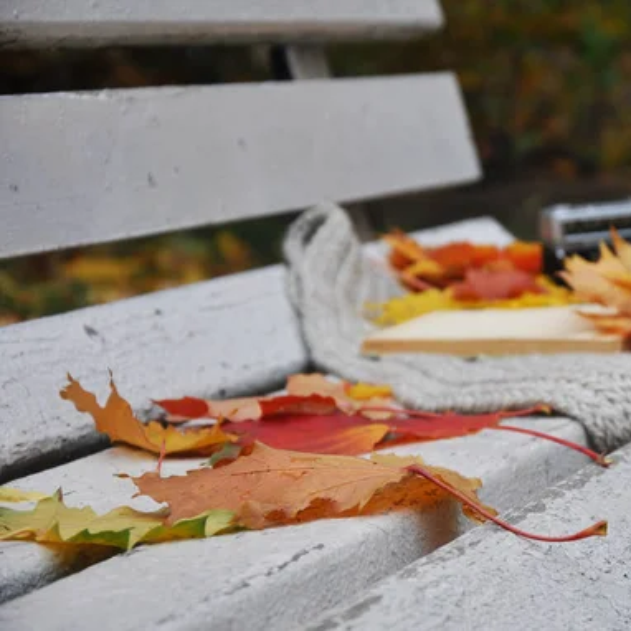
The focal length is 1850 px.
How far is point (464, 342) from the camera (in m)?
1.208
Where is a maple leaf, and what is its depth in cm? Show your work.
Position in the image: (311, 489)
Endpoints: (132, 479), (605, 526)
Size in pixels = √((605 − 132)² + (526 − 479)²) = 475 px
Real size ≈ 23.6 cm
Depth = focal length × real size / size in pixels = 1850 × 23.6 / 475 = 91.9 cm
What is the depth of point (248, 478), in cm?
92.9
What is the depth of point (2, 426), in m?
1.017
